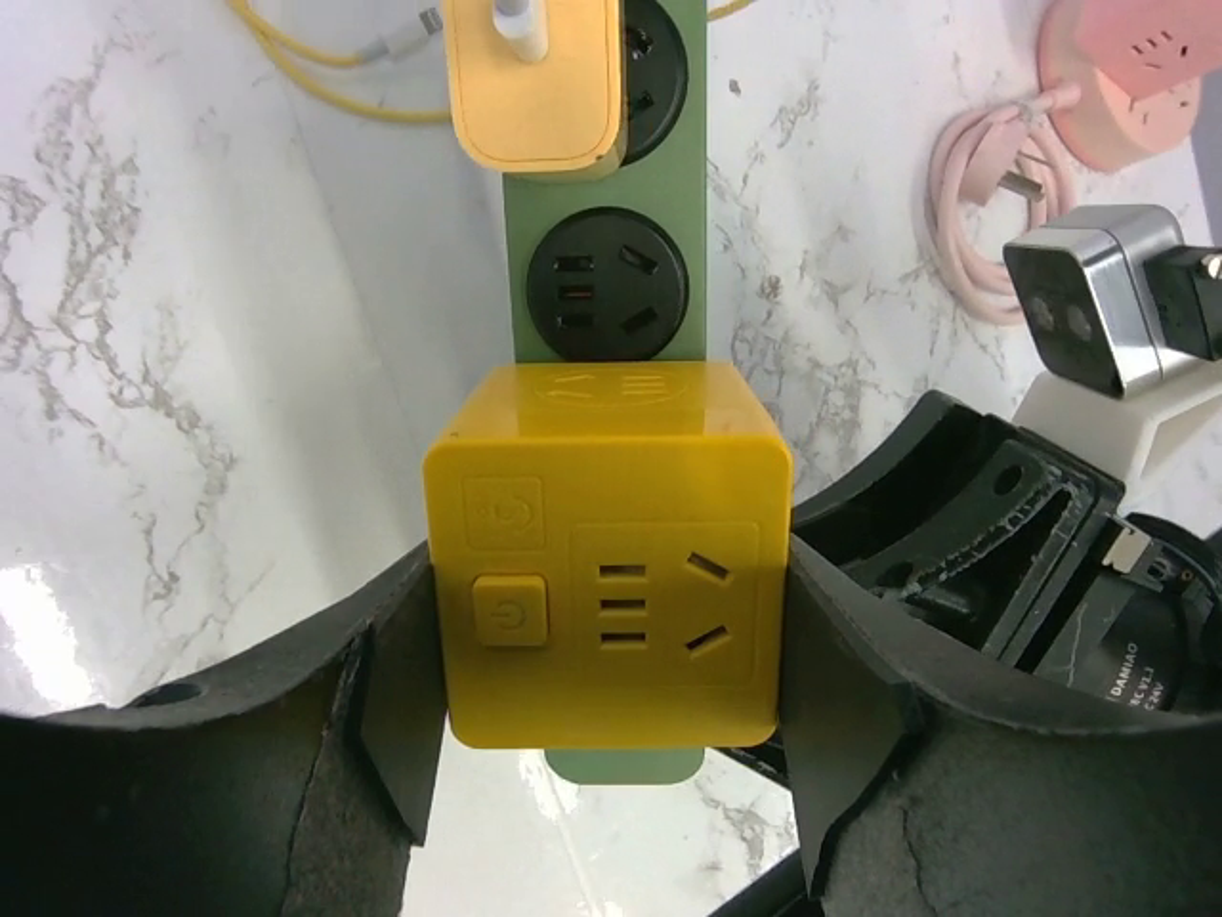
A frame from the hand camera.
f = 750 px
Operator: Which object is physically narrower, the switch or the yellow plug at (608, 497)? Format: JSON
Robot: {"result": "switch"}
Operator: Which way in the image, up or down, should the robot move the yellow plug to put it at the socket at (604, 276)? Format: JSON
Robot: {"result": "up"}
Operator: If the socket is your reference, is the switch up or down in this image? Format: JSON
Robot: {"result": "down"}
